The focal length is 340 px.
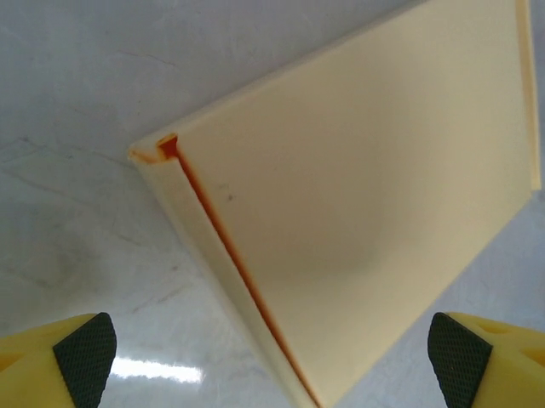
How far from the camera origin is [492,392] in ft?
0.22

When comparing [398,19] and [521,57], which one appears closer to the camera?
[398,19]

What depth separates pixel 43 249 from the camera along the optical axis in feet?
0.32

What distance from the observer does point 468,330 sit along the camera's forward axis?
7.6 centimetres

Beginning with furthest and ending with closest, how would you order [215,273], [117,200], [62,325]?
[215,273]
[117,200]
[62,325]

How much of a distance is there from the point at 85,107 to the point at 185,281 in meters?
0.07

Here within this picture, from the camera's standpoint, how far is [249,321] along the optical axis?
13.7 centimetres

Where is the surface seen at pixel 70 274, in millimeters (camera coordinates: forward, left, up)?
(101, 60, -21)

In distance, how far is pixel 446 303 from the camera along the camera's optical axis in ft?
0.70

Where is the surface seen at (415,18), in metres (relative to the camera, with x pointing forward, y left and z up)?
(0.149, -0.067, 0.084)

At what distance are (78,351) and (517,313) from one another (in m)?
0.32

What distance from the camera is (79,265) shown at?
10.2cm

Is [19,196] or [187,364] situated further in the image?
[187,364]

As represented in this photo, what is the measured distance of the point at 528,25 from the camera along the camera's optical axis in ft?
0.67

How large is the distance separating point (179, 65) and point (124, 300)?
0.08m

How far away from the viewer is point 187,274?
0.12 m

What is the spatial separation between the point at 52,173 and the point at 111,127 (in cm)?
2.1

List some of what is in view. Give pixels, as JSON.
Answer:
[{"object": "box", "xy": [366, 195]}]
